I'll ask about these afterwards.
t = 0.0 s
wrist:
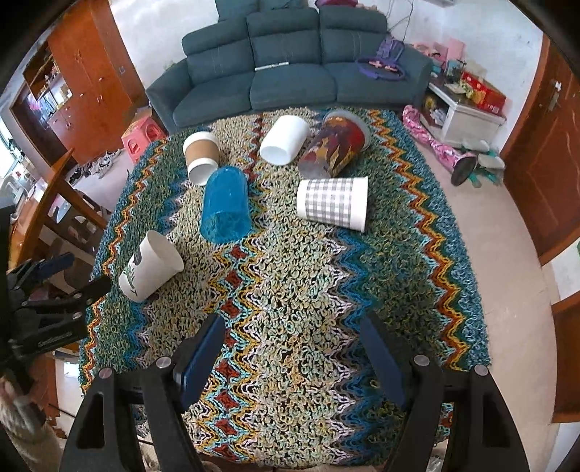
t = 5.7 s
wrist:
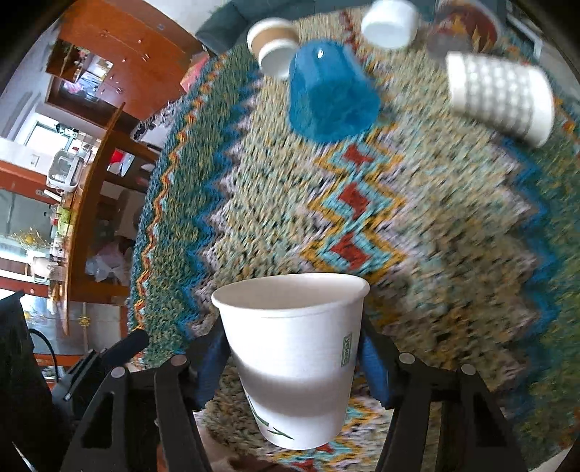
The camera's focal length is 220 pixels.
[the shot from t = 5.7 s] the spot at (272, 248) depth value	17.2 cm
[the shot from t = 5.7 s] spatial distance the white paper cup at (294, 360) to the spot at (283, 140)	18.4 cm
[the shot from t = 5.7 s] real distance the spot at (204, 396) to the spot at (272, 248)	12.2 cm
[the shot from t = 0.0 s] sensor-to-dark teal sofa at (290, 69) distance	123.5 cm
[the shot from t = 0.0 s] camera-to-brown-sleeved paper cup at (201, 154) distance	31.2 cm
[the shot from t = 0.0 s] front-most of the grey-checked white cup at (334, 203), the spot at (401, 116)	the grey-checked white cup at (334, 203)
